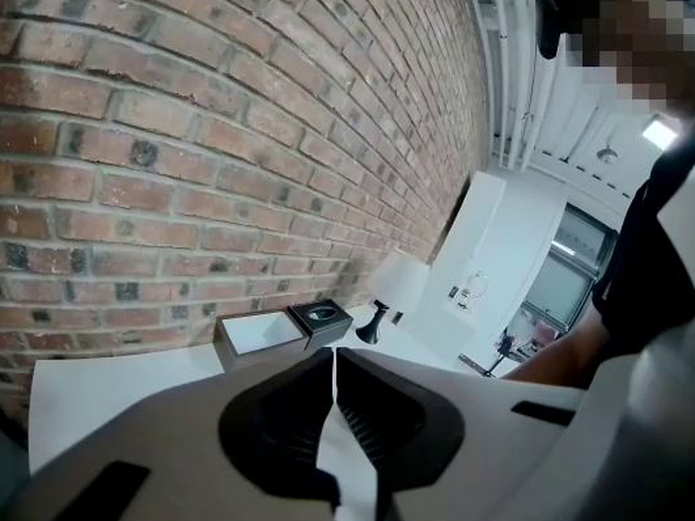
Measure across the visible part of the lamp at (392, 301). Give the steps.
Real size ≈ 16.7 cm
Endpoints: (367, 289), (411, 311)
Apparent size = sqrt((411 - 367)^2 + (311 - 289)^2) = 49 px
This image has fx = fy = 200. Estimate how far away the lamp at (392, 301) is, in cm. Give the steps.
Distance from the camera = focal length * real size / apparent size = 200 * 16.7 / 49 = 68.2 cm
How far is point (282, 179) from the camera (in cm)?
38.9
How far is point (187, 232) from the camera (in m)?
0.302
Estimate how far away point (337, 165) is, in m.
0.471
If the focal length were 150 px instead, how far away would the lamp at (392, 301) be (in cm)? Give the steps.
Distance from the camera = focal length * real size / apparent size = 150 * 16.7 / 49 = 51.1 cm
